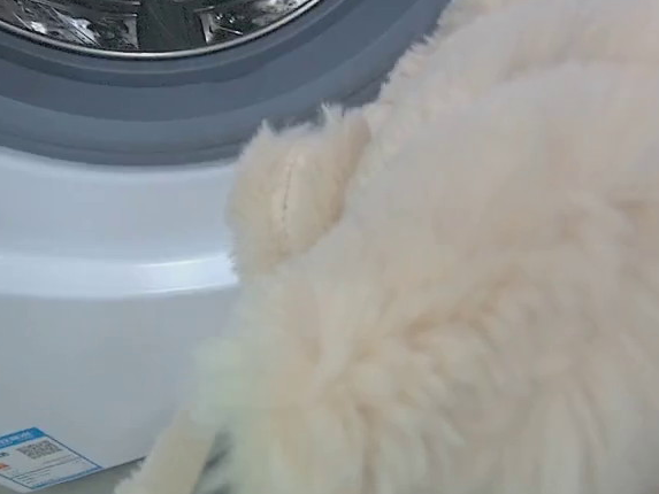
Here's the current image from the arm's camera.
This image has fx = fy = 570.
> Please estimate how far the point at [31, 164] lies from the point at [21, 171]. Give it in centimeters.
0.7cm
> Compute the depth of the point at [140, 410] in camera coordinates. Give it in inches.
16.7in
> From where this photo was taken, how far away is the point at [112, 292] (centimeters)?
32.2cm
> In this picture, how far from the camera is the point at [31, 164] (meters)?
0.271m
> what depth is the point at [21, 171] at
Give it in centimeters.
27.2cm
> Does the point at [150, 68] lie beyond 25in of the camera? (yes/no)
no
